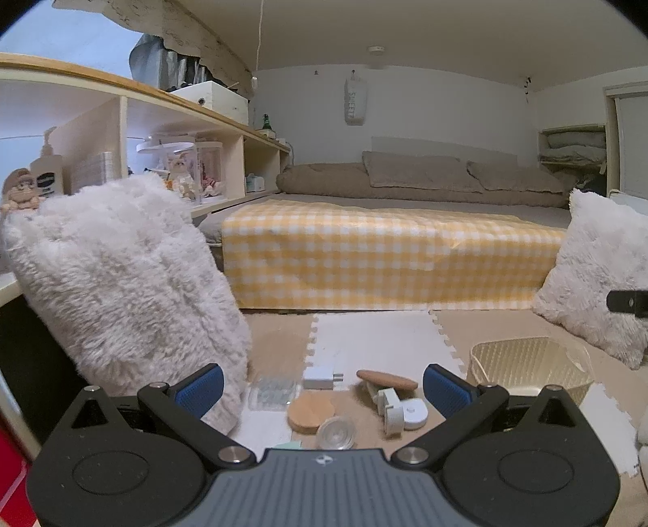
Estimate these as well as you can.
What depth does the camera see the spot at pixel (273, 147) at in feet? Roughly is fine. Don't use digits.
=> five feet
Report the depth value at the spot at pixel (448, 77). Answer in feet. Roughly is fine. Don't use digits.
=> five feet
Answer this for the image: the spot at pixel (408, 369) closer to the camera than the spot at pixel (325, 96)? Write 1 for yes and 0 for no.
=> 1
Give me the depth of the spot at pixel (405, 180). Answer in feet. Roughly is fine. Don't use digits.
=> five feet
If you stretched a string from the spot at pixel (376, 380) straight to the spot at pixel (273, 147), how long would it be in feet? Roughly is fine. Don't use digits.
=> five feet
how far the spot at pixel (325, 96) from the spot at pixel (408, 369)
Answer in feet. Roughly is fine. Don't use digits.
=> seven feet
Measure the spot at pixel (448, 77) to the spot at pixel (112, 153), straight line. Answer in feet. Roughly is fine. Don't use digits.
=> seven feet
